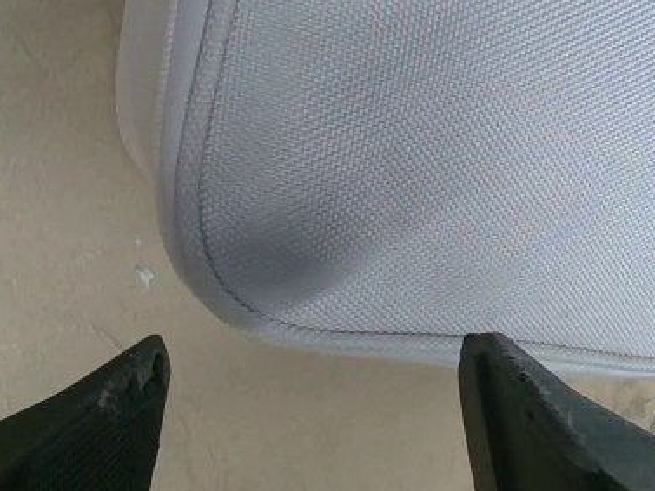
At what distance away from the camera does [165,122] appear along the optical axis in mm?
151

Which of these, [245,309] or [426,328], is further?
[426,328]

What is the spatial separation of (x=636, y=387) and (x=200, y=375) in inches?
9.09

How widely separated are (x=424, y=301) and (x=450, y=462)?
0.618 ft

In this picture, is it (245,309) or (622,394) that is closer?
(245,309)

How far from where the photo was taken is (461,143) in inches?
6.73

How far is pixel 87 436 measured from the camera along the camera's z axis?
103 millimetres

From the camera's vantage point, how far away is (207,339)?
27.9 centimetres

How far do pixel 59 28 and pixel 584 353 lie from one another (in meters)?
0.18

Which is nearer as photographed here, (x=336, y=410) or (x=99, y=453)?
(x=99, y=453)

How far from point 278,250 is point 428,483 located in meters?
0.22

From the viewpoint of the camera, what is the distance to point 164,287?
0.875ft

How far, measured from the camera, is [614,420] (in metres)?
0.10

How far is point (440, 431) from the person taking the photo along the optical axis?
33.9cm

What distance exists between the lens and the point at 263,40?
0.15m

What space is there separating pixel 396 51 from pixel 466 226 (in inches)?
1.84

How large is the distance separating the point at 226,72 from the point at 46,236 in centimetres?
12.4

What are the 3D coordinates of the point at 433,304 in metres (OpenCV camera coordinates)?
(0.027, 0.015, 0.185)

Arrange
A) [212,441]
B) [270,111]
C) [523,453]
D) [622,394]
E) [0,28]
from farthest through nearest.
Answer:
[622,394]
[212,441]
[0,28]
[270,111]
[523,453]

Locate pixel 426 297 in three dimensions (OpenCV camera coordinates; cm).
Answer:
(2.5, 1.3, 18.4)

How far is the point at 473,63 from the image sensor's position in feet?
0.54

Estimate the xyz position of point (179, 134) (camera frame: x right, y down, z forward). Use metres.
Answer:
(-0.029, -0.022, 0.151)

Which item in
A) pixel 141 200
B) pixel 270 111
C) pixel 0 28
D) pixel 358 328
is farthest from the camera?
pixel 141 200
